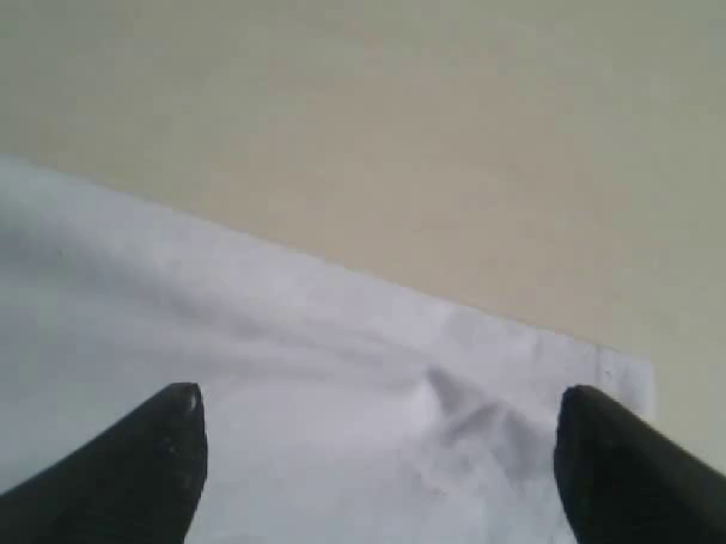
### Is the gripper's aim off the white T-shirt seen at (x=455, y=405) by no more than 28 millimetres?
Options: No | Yes
No

### How much reach is still needed along the approach axis to get level with the white T-shirt seen at (x=455, y=405)?
Options: 180 millimetres | 769 millimetres | 372 millimetres | 87 millimetres
87 millimetres

